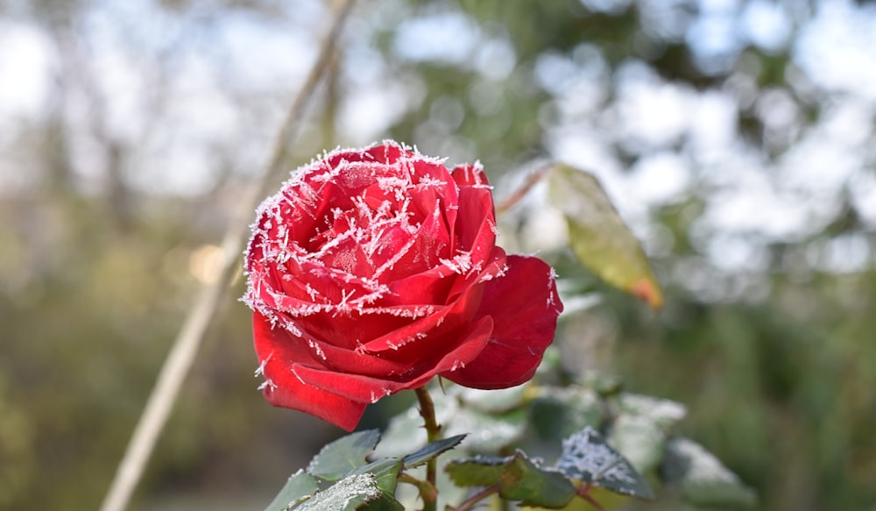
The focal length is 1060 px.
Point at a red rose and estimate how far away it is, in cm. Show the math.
Location: (389, 286)
Endpoints: (250, 275), (557, 296)
Apparent size = sqrt((557 - 250)**2 + (296 - 275)**2) = 308 px
True size ~ 7.6 cm
Depth = focal length * true size / apparent size = 1060 * 7.6 / 308 = 26.2 cm
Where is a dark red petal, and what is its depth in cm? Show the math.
Location: (405, 383)
Endpoints: (307, 383), (489, 339)
Apparent size = sqrt((489 - 307)**2 + (383 - 339)**2) = 187 px
True size ~ 4.4 cm
Depth = focal length * true size / apparent size = 1060 * 4.4 / 187 = 24.9 cm
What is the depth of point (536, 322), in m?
0.269
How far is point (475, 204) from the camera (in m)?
0.271
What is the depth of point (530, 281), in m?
0.273
